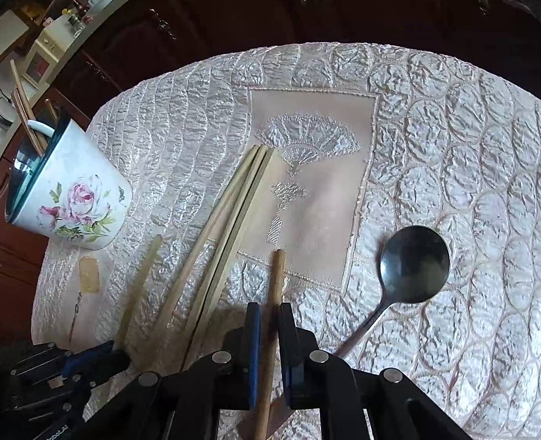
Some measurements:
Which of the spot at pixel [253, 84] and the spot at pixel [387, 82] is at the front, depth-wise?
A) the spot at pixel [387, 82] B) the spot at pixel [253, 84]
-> A) the spot at pixel [387, 82]
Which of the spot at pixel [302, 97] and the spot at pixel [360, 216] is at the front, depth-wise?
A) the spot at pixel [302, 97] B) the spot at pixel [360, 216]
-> B) the spot at pixel [360, 216]
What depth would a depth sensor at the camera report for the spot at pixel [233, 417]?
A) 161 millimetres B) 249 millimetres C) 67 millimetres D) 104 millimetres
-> D) 104 millimetres
